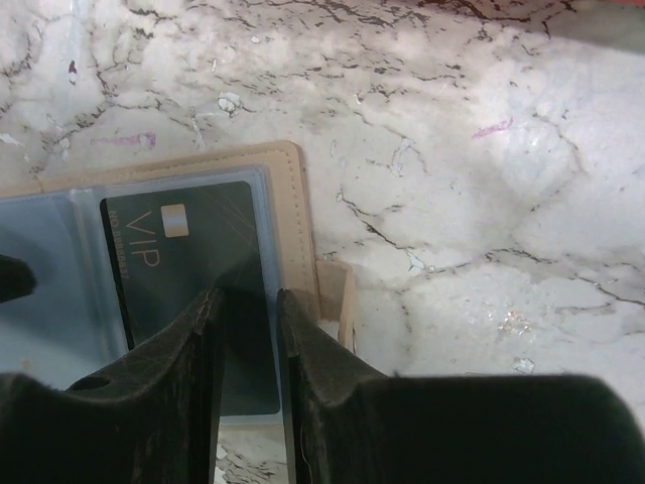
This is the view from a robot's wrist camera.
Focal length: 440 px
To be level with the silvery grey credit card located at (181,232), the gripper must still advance 2 cm.
